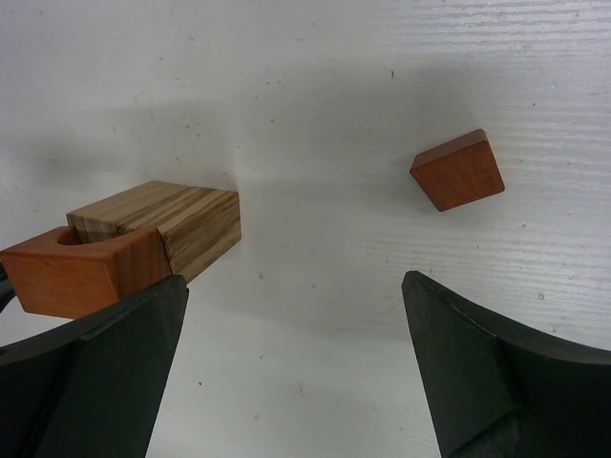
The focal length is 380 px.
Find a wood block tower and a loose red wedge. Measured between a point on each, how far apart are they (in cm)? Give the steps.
Wood block tower: at (125, 248), depth ≈ 14.0 cm
Loose red wedge: at (458, 171), depth ≈ 14.4 cm
Offset in the image plane ≈ 12.9 cm
Depth offset = 14.4 − 14.0 = 0.4 cm
Distance = √(offset in the image plane² + depth offset²) = √(12.9² + 0.4²) = 12.9 cm
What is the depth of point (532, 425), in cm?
6.5
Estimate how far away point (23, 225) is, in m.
0.284
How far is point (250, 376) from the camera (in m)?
0.263
